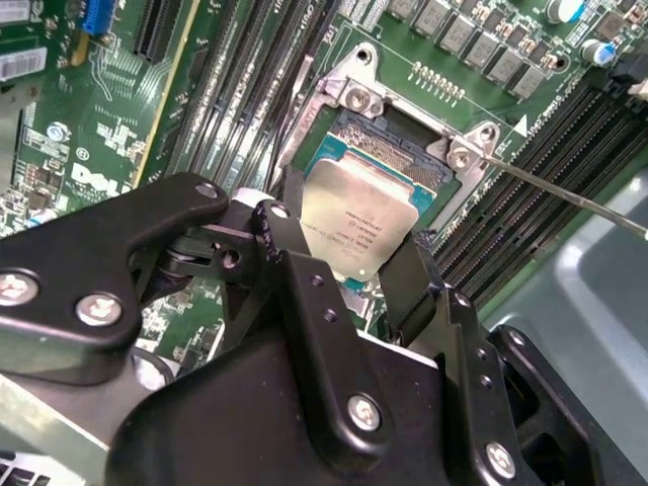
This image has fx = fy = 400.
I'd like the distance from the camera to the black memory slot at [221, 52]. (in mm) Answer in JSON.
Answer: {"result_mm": 140}
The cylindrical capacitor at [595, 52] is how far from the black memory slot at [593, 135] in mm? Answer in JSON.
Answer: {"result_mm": 32}
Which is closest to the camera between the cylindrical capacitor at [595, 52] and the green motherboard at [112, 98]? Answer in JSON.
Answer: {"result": "cylindrical capacitor"}
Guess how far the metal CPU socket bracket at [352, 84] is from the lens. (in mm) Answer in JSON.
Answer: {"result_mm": 141}
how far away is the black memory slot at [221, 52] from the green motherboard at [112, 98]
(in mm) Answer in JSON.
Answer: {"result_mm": 48}
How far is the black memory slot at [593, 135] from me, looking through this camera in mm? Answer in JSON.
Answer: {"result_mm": 150}
